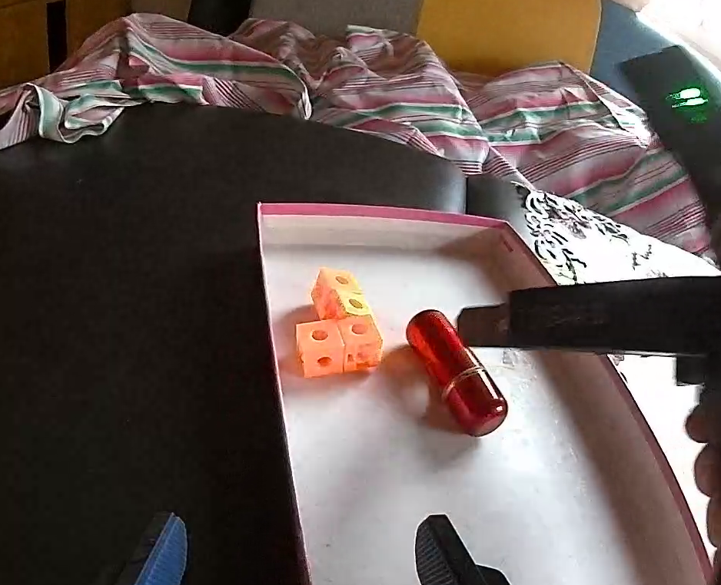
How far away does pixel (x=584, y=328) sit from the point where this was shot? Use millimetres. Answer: 124
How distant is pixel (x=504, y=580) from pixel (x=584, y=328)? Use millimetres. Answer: 74
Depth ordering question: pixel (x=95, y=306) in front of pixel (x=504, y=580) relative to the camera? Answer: No
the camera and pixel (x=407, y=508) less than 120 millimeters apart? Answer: No
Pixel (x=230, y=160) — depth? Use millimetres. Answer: 435
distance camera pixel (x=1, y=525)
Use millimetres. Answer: 136
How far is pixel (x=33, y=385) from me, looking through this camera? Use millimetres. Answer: 196
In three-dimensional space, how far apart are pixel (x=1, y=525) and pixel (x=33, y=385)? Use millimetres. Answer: 80
